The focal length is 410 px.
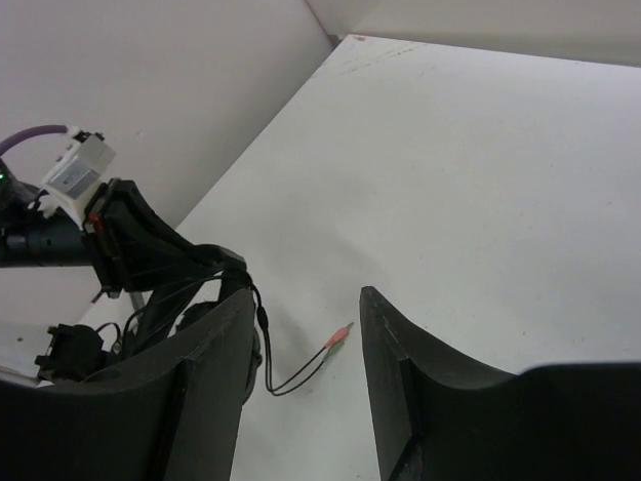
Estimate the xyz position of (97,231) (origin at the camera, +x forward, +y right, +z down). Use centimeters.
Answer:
(35.9, -19.8, -0.8)

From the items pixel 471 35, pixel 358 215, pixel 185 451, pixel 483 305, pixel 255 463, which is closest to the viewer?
pixel 185 451

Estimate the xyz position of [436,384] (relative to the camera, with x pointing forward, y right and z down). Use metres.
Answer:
(0.062, 0.018, 0.022)

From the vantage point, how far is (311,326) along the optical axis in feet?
1.70

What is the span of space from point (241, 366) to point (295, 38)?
95.5 cm

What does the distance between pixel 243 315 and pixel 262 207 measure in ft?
1.98

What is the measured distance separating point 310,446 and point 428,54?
0.61 metres

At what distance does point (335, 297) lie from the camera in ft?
1.70

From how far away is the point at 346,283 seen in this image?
1.705ft

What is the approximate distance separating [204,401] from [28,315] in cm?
99.3

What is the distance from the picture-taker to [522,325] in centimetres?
37.2

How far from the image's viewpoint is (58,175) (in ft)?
1.05

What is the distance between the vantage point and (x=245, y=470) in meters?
0.46

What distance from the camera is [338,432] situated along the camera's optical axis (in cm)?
42.1

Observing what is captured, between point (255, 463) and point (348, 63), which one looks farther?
point (348, 63)

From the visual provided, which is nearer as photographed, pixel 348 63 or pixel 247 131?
pixel 348 63

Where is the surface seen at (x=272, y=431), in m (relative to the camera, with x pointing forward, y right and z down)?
(0.470, -0.056, 0.223)

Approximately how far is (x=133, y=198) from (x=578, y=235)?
429 millimetres

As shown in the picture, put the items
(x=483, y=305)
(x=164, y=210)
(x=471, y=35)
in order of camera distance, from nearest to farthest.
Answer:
(x=483, y=305), (x=471, y=35), (x=164, y=210)

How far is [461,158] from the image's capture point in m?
0.52

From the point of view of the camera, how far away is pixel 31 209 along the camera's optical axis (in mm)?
373

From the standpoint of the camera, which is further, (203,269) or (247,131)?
(247,131)

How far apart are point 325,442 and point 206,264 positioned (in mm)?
225
